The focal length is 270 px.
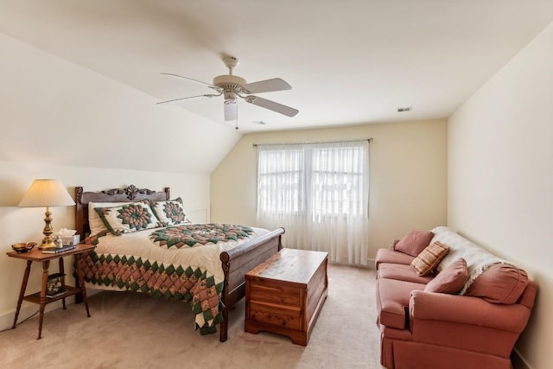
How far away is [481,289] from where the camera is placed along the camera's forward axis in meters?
2.00

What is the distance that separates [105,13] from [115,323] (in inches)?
111

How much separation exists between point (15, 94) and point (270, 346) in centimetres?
316

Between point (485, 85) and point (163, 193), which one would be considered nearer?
point (485, 85)

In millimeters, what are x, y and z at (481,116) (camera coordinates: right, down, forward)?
(2307, -767, 3047)

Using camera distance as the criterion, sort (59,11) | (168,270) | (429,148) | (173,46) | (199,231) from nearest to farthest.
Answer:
(59,11), (173,46), (168,270), (199,231), (429,148)

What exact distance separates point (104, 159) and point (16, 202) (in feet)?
3.49

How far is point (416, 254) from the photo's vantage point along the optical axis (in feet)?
11.5

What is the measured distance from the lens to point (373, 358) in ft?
7.55

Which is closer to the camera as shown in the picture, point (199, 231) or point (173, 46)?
point (173, 46)

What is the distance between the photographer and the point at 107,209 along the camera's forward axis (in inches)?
135

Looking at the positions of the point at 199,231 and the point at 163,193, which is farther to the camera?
the point at 163,193

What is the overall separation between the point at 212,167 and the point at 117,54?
368 centimetres

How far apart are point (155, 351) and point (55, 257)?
4.42 feet

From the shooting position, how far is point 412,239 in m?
3.67

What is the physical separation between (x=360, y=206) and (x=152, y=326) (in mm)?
3585

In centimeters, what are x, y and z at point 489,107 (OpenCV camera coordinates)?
(224, -81, 285)

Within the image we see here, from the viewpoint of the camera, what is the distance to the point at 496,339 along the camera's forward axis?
1921 millimetres

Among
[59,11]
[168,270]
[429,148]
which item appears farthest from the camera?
[429,148]

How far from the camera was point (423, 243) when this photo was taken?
353cm

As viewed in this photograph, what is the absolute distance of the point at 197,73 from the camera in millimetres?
2682

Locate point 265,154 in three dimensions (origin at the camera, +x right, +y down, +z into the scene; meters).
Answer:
(-0.22, -0.62, 5.52)

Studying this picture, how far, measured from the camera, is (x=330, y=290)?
12.2ft
